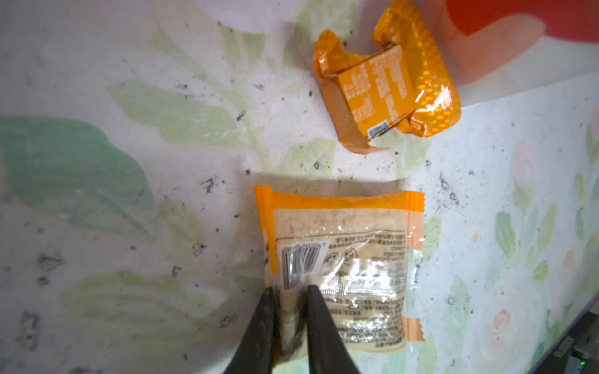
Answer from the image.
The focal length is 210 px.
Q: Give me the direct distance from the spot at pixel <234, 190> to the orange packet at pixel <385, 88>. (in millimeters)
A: My estimate is 84 mm.
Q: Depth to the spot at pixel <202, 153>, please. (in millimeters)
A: The spot at pixel <202, 153> sits about 87 mm away.
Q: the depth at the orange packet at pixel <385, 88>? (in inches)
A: About 3.9 in from the camera.
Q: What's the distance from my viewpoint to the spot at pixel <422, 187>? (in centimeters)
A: Its depth is about 14.0 cm.
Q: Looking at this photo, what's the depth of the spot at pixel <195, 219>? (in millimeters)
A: That's 87 mm.
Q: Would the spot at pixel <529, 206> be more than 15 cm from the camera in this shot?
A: Yes.
